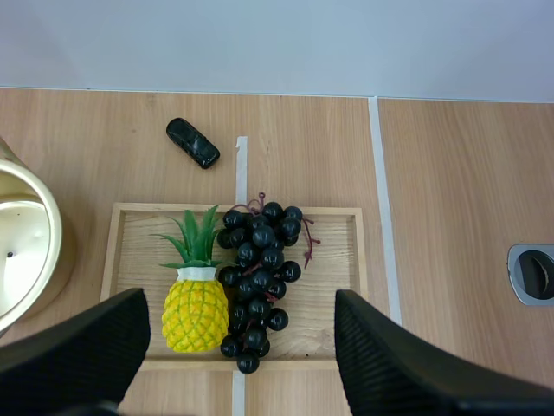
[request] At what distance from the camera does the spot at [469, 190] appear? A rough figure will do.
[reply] 16 inches
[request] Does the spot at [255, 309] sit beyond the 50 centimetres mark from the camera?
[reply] no
